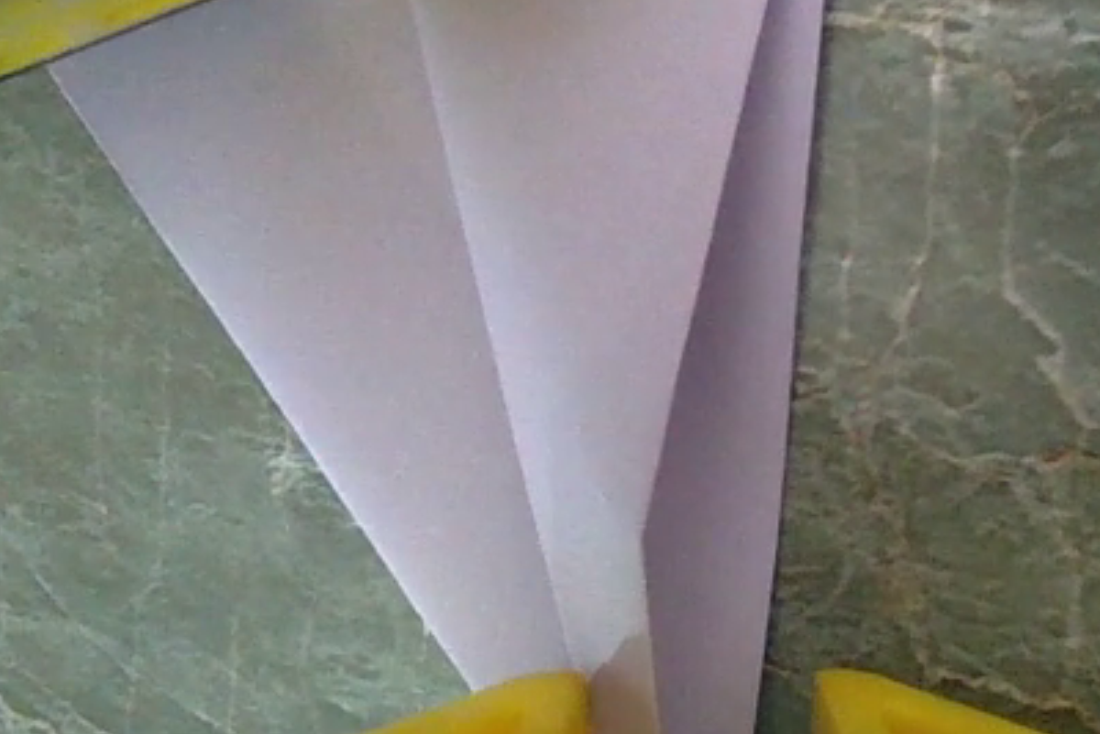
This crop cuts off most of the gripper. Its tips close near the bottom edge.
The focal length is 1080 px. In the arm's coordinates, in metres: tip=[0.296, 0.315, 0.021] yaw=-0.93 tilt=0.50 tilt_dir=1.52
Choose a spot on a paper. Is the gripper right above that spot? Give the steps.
Paper: at (455, 169)
Spot straight below the gripper: (711, 714)
Error right in the image ≈ -0.025 m
Error up in the image ≈ 0.047 m
Image right, in the arm's axes = (cos(yaw), sin(yaw)) = (cos(-0.93), sin(-0.93)) = (0.598, -0.802)
Image up, in the arm's axes = (-sin(yaw), cos(yaw)) = (0.802, 0.598)
Move = error right × image right + error up × image up = -0.025 × (0.598, -0.802) + 0.047 × (0.802, 0.598) = (0.023, 0.048) m
Goal = tip + move = (0.296, 0.315) + (0.023, 0.048) = (0.319, 0.363) m
Distance to move = √(0.023² + 0.048²) = 0.053 m
Lined up (within 0.02 m)? 0.053 ≥ 0.02, so no
